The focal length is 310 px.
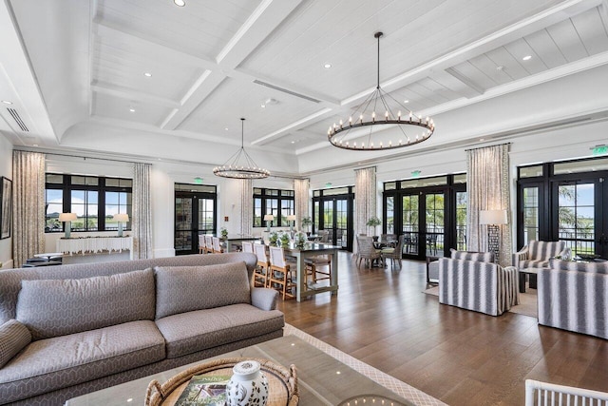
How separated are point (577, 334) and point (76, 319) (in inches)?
220

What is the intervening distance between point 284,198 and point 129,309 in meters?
11.1

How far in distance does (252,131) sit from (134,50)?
4.96 m

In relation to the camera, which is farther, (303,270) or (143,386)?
(303,270)

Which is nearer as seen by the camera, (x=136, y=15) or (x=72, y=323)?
(x=72, y=323)

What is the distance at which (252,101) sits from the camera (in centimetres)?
705

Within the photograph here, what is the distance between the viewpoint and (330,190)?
13.4 m

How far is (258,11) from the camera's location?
12.6ft

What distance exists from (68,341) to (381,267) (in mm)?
7414

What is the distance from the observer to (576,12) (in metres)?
3.71

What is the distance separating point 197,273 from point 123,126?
777 centimetres

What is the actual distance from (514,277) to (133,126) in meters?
10.1

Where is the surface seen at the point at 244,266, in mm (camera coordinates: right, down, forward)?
(-709, 760, 3648)

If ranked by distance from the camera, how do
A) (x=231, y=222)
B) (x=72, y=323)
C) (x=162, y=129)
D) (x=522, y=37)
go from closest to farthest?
(x=72, y=323) < (x=522, y=37) < (x=162, y=129) < (x=231, y=222)

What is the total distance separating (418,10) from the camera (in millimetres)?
3844

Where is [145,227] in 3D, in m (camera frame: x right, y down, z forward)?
(-5.12, 0.80, 9.89)

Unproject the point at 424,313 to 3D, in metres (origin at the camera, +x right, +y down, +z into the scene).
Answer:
(1.84, 1.68, 4.67)

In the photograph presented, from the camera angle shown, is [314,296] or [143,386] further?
[314,296]

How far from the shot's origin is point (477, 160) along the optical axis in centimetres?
798

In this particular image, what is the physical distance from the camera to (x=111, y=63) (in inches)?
209

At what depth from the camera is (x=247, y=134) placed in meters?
10.1

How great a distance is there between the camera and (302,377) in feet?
6.23

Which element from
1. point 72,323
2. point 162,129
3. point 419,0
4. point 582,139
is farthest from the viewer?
point 162,129
